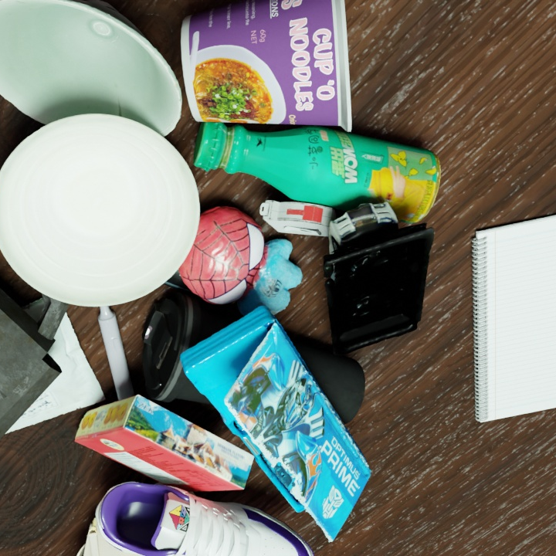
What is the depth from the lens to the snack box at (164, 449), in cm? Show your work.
Opposite edges: (86, 411), (244, 487)
Real size across the line of sight ≈ 18.4 cm
Size in pixels = sqrt((244 - 86)^2 + (487 - 411)^2) = 175 px
Focal length ≈ 710 px
Depth = focal length * real size / size in pixels = 710 * 18.4 / 175 = 74.7 cm
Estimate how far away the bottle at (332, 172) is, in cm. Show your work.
Opposite edges: (195, 141), (438, 191)
Real size across the line of sight ≈ 21.8 cm
Size in pixels = sqrt((438 - 195)^2 + (191 - 141)^2) = 248 px
Depth = focal length * real size / size in pixels = 710 * 21.8 / 248 = 62.4 cm
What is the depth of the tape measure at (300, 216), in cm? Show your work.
Opposite edges: (258, 211), (332, 218)
Real size across the line of sight ≈ 6.8 cm
Size in pixels = sqrt((332 - 258)^2 + (218 - 211)^2) = 74 px
Depth = focal length * real size / size in pixels = 710 * 6.8 / 74 = 65.2 cm
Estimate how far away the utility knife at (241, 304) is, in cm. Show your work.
Opposite edges: (165, 284), (290, 294)
Real size across the line of sight ≈ 12.4 cm
Size in pixels = sqrt((290 - 165)^2 + (294 - 284)^2) = 125 px
Depth = focal length * real size / size in pixels = 710 * 12.4 / 125 = 70.4 cm
